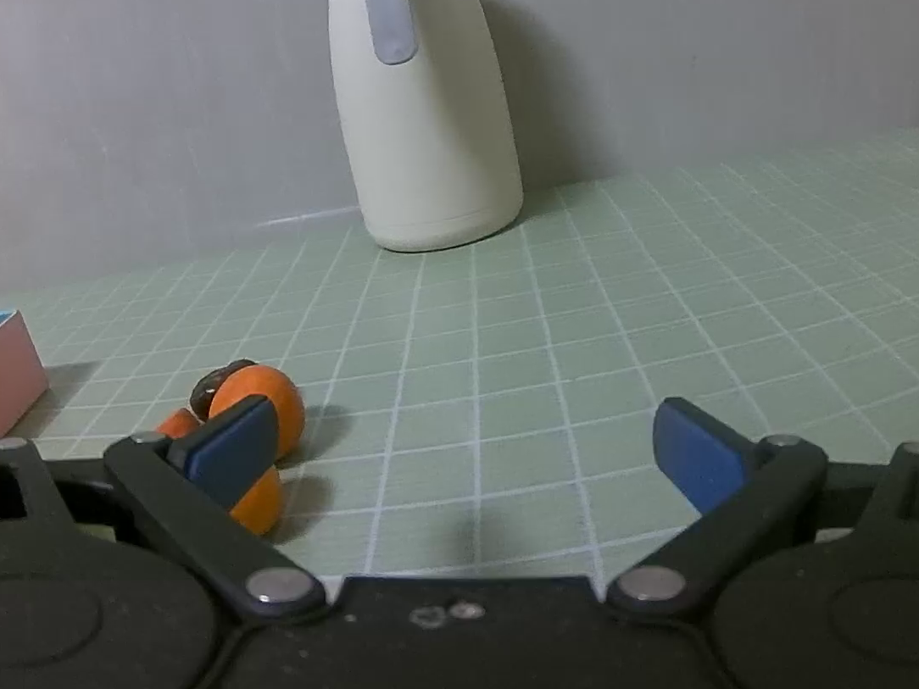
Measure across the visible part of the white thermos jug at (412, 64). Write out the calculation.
Physical size ≈ 12.1 cm
Edges: (334, 81), (494, 48)
Size in pixels = √((494 - 334)² + (81 - 48)²) = 163 px
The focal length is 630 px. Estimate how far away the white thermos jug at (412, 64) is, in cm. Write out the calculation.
Depth = focal length · physical size / size in pixels = 630 · 12.1 / 163 = 46.8 cm
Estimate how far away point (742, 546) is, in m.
0.062
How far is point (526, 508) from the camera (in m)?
0.207
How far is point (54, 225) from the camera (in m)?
0.623
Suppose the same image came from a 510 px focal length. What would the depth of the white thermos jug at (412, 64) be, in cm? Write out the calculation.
Depth = focal length · physical size / size in pixels = 510 · 12.1 / 163 = 37.9 cm
